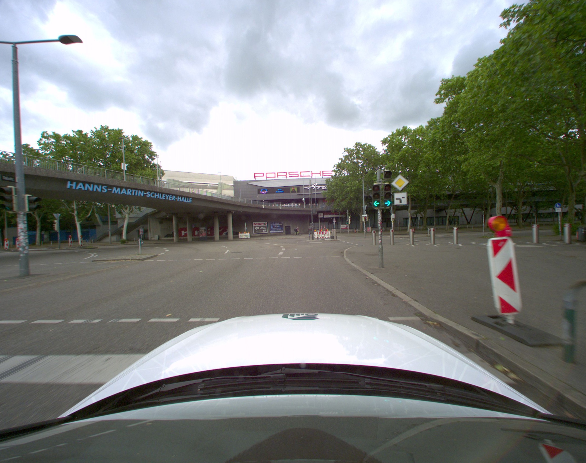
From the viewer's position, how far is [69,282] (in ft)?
22.9

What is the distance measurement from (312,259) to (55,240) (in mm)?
73641

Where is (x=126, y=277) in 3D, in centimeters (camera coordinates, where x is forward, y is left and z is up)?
(762, 591, -161)

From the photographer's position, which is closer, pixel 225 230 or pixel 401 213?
pixel 225 230

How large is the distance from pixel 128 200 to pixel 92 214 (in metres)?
31.2

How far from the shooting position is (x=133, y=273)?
8.29 metres

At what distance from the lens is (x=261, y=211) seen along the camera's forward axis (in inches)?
1767

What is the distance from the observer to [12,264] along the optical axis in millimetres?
12910

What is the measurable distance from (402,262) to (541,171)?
1865 inches

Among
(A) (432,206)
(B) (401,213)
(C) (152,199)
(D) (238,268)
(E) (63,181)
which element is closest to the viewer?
(D) (238,268)

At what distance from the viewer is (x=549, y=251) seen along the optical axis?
1014 cm

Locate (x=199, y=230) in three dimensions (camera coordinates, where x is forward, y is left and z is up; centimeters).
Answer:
(4879, 2160, -10)

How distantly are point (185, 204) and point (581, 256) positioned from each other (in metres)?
33.7

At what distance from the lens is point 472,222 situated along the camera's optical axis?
67.1 meters

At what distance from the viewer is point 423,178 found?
1416 inches

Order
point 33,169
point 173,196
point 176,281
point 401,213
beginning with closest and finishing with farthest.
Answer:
point 176,281
point 33,169
point 173,196
point 401,213

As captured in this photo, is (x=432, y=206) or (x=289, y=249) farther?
(x=432, y=206)

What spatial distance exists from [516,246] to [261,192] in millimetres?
57119

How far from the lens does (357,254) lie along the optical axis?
12.3 metres

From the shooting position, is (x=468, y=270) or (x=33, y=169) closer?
(x=468, y=270)

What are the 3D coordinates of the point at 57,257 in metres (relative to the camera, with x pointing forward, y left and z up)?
(16.13, 17.62, -1.99)

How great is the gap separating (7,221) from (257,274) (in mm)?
62107

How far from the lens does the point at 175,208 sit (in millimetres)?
32970
